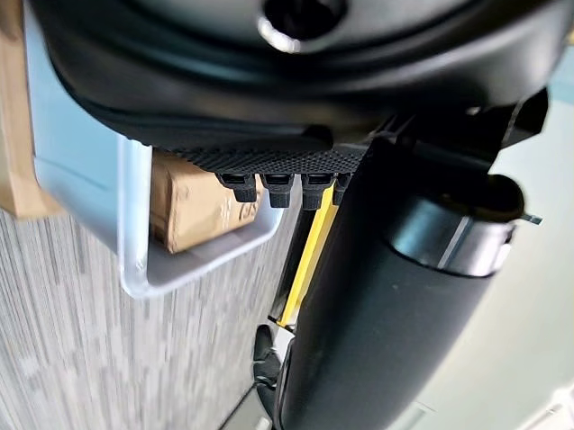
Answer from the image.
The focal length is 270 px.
Prompt: Is the spot at pixel column 181, row 228 further away from the camera than the spot at pixel column 94, row 291? Return a boolean.
Response: false

Prompt: Is the spot at pixel column 306, row 412 further away from the camera than the spot at pixel column 187, row 191? Return a boolean.
Response: false

Prompt: Is the spot at pixel column 316, row 146 further away from the camera than the spot at pixel column 163, row 261? Return a boolean.
Response: false

Prompt: Range to the spot at pixel column 321, row 145, in cm? Answer in a sentence.
Response: The distance from the camera to the spot at pixel column 321, row 145 comes out to 6.2 cm.

Prompt: how far is the spot at pixel column 163, row 261 from the spot at pixel column 316, row 146 in real life
Use cm. Answer in a sentence.
Response: The straight-line distance between the spot at pixel column 316, row 146 and the spot at pixel column 163, row 261 is 44.7 cm.

Prompt: how far is it the spot at pixel column 187, row 191 to the spot at pixel column 321, row 145
Use cm. Answer in a sentence.
Response: Between the spot at pixel column 187, row 191 and the spot at pixel column 321, row 145, the distance is 43.7 cm.

